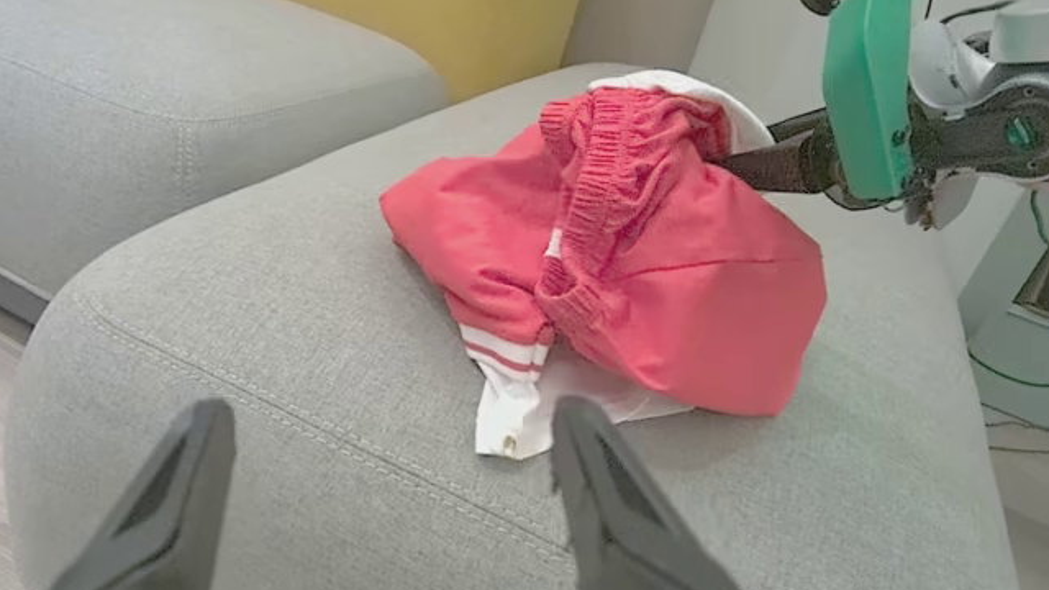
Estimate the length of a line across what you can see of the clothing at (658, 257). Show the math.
Physical size ≈ 15.7 cm
Edge pixels: (462, 336), (777, 211)
Apparent size = √((777 - 462)² + (336 - 211)²) = 339 px
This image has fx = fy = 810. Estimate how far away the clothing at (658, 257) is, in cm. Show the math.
Distance from the camera = focal length · physical size / apparent size = 810 · 15.7 / 339 = 37.5 cm
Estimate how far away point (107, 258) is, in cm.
49.2
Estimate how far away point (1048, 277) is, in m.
1.222
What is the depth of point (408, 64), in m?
1.053
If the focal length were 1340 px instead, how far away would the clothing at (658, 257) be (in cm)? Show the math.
Distance from the camera = focal length · physical size / apparent size = 1340 · 15.7 / 339 = 62.1 cm
